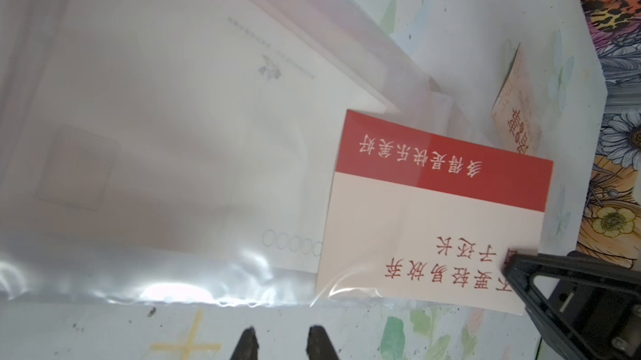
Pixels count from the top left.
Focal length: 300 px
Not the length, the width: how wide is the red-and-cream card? About 9.5cm
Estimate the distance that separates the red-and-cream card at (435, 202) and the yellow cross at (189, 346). About 15.2cm
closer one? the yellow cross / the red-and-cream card The yellow cross
